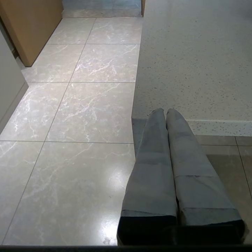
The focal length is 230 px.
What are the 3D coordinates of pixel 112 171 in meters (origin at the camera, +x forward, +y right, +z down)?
(1.272, -0.073, 0.256)

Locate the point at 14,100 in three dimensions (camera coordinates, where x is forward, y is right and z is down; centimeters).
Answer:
(166.2, -77.9, -17.5)

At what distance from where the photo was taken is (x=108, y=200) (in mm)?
1161

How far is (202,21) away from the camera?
59.5cm

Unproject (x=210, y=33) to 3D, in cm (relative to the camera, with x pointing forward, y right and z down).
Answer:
(55.1, 21.1, -23.0)

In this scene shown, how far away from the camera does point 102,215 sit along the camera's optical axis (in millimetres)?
1115

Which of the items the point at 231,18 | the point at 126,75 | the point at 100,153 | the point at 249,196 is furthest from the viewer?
the point at 126,75

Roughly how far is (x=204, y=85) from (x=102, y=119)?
1.166 m

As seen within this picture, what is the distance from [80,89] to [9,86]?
0.471 m

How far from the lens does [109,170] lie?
4.190 ft

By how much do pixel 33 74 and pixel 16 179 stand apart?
3.302 feet

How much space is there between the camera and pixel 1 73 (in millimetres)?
1520

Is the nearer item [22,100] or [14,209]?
[14,209]

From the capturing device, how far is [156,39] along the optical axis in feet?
1.789

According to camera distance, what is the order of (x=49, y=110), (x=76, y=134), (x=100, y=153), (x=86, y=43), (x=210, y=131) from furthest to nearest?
(x=86, y=43), (x=49, y=110), (x=76, y=134), (x=100, y=153), (x=210, y=131)

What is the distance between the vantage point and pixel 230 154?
1.271m

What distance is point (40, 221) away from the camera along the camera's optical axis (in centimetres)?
112.3

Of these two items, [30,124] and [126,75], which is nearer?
[30,124]

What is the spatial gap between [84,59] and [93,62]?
3.62 inches

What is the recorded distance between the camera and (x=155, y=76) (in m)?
0.448

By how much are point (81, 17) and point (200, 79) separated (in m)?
2.595

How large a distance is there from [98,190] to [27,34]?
1486mm

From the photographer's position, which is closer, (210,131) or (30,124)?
(210,131)
